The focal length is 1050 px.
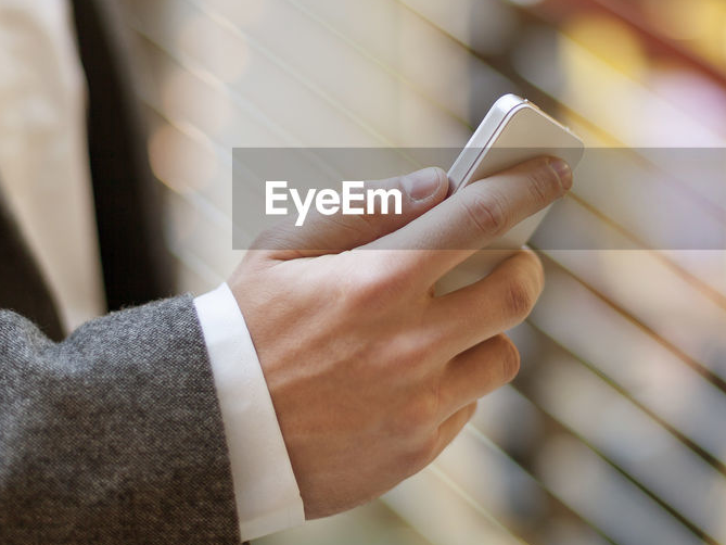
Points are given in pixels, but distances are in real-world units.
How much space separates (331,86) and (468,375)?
97.5 inches

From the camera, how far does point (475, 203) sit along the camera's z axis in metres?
0.48

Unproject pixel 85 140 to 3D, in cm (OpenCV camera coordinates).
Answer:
(-24, -11, 93)

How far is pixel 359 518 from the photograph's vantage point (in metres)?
2.53

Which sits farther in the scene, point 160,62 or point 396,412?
point 160,62

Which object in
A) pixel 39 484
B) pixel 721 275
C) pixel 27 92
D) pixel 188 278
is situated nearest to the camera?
pixel 39 484

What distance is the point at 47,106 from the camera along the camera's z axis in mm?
845

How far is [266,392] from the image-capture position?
1.64 feet

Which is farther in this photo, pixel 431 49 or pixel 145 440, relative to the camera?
pixel 431 49

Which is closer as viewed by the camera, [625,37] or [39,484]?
[39,484]

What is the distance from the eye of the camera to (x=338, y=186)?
0.54 metres

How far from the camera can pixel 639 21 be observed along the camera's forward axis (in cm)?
114

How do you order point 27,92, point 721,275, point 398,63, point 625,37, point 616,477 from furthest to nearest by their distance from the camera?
point 721,275, point 398,63, point 616,477, point 625,37, point 27,92

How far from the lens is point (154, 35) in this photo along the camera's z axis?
7.08 ft

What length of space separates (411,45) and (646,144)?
1712mm

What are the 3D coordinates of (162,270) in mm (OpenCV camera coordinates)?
(-175, -2, 941)

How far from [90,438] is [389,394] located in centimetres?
13

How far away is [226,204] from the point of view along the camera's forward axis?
2216 millimetres

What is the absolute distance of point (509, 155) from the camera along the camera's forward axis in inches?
19.9

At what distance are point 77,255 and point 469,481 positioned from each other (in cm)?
243

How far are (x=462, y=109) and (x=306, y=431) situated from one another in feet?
12.2

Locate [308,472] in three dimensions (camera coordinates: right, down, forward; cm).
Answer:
(-3, 9, 51)

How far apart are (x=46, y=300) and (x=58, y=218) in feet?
0.47
